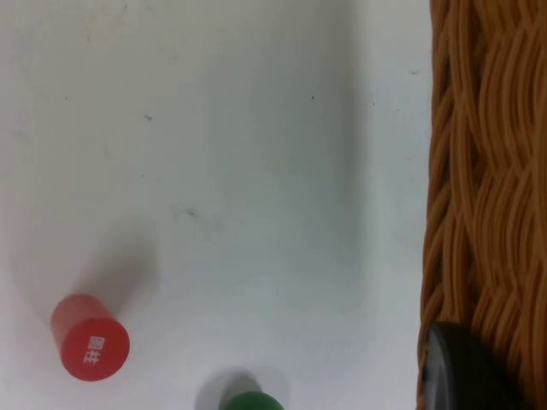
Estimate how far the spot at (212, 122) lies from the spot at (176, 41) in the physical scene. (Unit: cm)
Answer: 5.0
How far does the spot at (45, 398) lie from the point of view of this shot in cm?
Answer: 27.6
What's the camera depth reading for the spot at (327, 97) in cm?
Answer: 35.5
